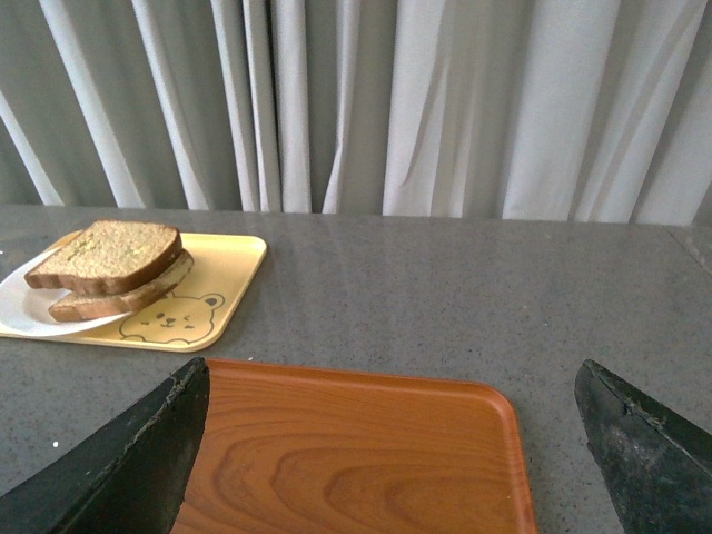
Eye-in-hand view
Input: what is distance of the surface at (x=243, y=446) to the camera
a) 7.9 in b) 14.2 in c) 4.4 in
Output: b
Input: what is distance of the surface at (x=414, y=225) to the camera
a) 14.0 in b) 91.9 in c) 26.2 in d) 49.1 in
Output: c
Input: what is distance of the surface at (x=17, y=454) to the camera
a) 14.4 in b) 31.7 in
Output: a
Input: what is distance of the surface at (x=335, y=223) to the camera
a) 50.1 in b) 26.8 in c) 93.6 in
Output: b
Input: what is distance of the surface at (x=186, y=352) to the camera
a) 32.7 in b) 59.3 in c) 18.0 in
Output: c
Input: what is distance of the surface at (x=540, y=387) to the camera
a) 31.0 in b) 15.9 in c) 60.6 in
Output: b
